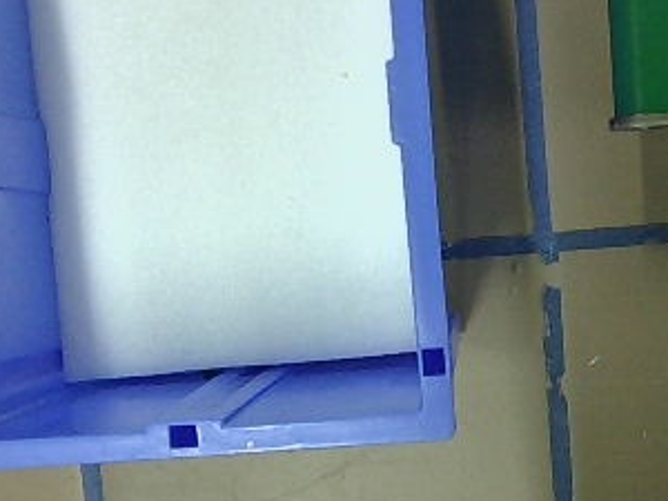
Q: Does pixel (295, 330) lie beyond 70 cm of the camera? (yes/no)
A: no
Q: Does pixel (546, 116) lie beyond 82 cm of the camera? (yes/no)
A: no
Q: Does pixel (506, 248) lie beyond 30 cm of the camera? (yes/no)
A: yes
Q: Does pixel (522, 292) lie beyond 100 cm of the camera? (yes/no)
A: no
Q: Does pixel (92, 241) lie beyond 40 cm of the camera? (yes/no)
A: yes
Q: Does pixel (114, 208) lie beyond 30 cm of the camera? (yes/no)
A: yes
